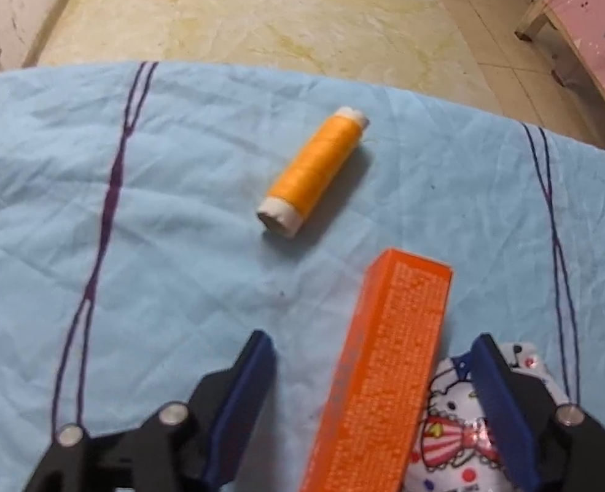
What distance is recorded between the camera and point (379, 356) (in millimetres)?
106

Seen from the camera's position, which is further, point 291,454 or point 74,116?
point 74,116

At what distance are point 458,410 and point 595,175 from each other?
0.17 metres

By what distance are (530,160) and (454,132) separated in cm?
4.7

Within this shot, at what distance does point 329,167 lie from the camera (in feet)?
0.46

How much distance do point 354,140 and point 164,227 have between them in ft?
0.27

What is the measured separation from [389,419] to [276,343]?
0.05 meters

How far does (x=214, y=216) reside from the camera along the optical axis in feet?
0.47

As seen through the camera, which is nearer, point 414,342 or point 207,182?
point 414,342

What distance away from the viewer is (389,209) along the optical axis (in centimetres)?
15.0

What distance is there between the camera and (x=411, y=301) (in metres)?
0.11

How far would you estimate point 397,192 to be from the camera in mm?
153

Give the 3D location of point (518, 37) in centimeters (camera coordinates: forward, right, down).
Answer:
(143.2, 101.0, -105.1)

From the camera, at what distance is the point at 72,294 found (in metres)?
0.13

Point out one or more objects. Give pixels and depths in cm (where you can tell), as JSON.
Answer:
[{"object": "orange thread spool", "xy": [314, 169]}, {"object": "blue tablecloth", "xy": [58, 244], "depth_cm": 13.2}, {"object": "orange box", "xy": [387, 397], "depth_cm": 10.2}, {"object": "crumpled white cartoon wrapper", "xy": [458, 470], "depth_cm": 9.1}]

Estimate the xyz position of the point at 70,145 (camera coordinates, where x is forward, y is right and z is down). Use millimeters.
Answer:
(146, -108, -45)

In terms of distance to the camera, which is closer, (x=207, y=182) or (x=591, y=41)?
(x=207, y=182)

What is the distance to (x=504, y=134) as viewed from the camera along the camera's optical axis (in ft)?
0.56
